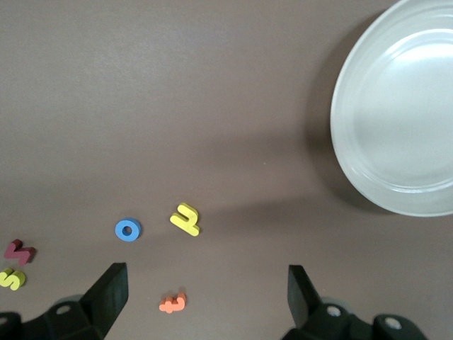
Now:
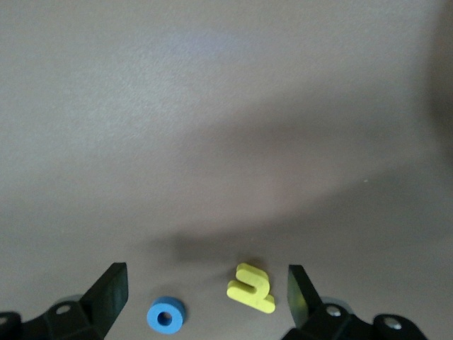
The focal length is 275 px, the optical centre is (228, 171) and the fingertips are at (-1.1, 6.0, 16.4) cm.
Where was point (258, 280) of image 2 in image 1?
[191, 214]
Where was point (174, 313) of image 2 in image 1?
[134, 228]
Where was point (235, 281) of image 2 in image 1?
[176, 212]
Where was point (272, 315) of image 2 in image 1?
[196, 238]
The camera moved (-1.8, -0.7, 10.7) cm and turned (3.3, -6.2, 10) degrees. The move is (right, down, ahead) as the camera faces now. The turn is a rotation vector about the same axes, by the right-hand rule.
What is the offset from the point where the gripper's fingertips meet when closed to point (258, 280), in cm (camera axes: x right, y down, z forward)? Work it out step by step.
Same point in image 1: (191, 214)
Lens distortion: small
Corrected for the turn = (191, 214) rotated by (-3.3, 6.2, -10) degrees = (230, 233)
Shift in y = 233 - 280 = -47 px
Pixels from centre = 233 - 171 = 62 px
Depth = (focal length * move down - pixels from centre * move ahead) / shift = (275 * (-0.7) - 62 * 10.7) / (-47) = (-192.5 - 663.4) / (-47) = -855.9 / (-47) = 18.2 cm
Right of the camera = (x - centre x) * depth / focal length = (258 - 228) * 18.2 / 275 = 2.0 cm
Down from the camera = (y - centre y) * depth / focal length = (280 - 171) * 18.2 / 275 = 7.2 cm
Offset = (right, down, depth) - fingertips = (2.0, 7.2, 18.2) - (-1.1, 6.0, 16.4) = (3.1, 1.2, 1.8) cm
Between the fingers? no
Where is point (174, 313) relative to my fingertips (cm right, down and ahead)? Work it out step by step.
Same point in image 1: (134, 228)
Lens distortion: small
Corrected for the turn = (134, 228) rotated by (-3.3, 6.2, -10) degrees = (177, 256)
Shift in y = 256 - 313 = -57 px
Pixels from centre = 256 - 171 = 85 px
Depth = (focal length * move down - pixels from centre * move ahead) / shift = (275 * (-0.7) - 85 * 10.7) / (-57) = (-192.5 - 909.5) / (-57) = -1102 / (-57) = 19.3 cm
Right of the camera = (x - centre x) * depth / focal length = (174 - 228) * 19.3 / 275 = -3.8 cm
Down from the camera = (y - centre y) * depth / focal length = (313 - 171) * 19.3 / 275 = 10.0 cm
Offset = (right, down, depth) - fingertips = (-3.8, 10.0, 19.3) - (-1.1, 6.0, 16.4) = (-2.7, 4.0, 2.9) cm
Between the fingers? no
